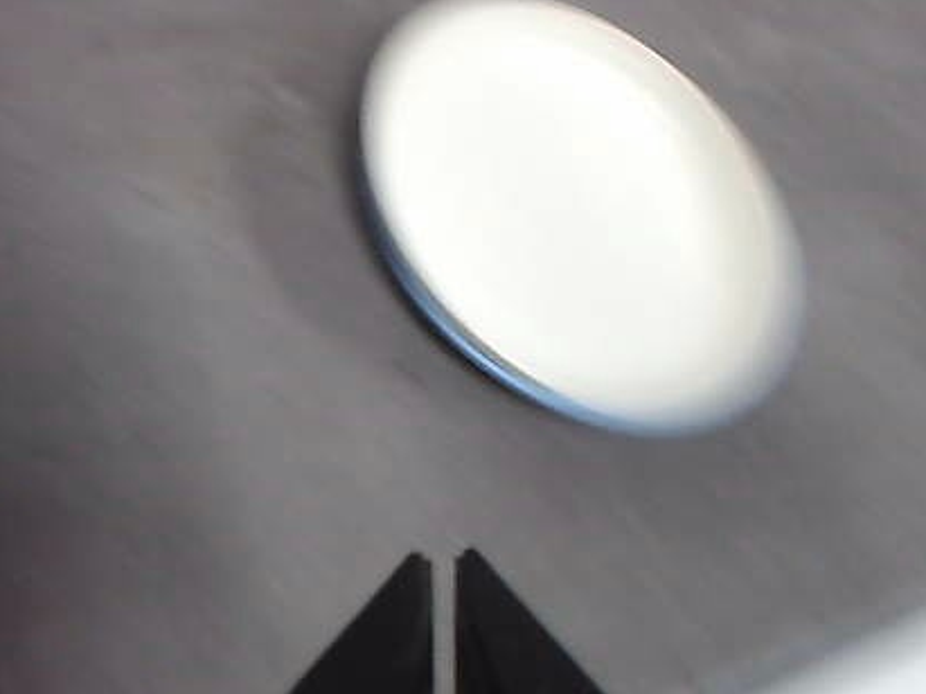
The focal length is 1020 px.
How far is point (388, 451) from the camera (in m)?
0.397
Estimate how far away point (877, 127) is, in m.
0.582
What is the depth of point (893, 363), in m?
0.503
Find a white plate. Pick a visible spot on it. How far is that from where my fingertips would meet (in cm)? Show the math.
Where the fingertips would meet: at (453, 582), depth ≈ 12.3 cm
White plate: at (586, 224), depth ≈ 47.8 cm
Ahead = object depth − fingertip depth = 47.8 − 12.3 = 35.5 cm
Right of the fingertips ≈ 6.5 cm
Down from the fingertips ≈ -8.2 cm
Distance = √(ahead² + right² + down²) = √(35.5² + 6.5² + (-8.2)²) = 37.0 cm
